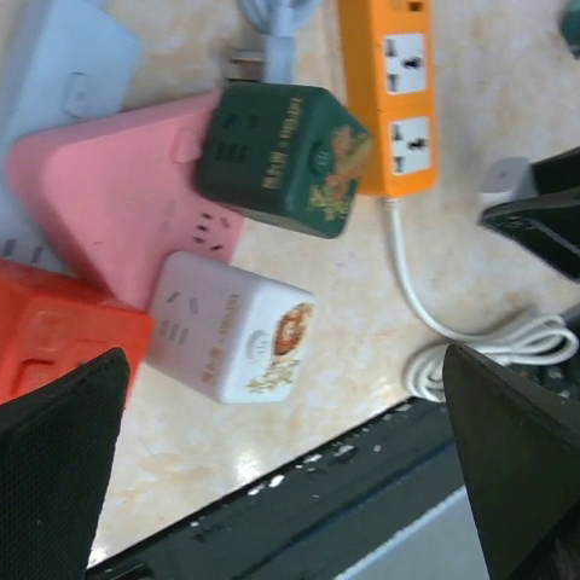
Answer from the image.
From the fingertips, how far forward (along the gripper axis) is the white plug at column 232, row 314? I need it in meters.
0.050 meters in the pointing direction.
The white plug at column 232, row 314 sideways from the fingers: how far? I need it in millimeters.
Maybe 23 millimeters left.
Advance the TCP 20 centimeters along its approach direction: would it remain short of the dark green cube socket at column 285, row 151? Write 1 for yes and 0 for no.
0
